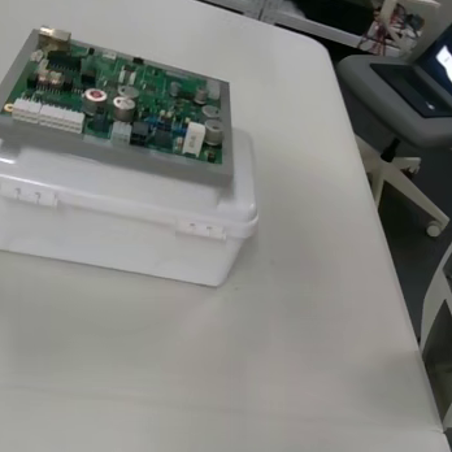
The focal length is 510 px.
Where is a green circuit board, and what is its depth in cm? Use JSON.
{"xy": [163, 109], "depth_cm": 45.1}
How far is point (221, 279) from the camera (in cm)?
52.5
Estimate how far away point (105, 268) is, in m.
0.511
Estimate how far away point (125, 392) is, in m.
0.433
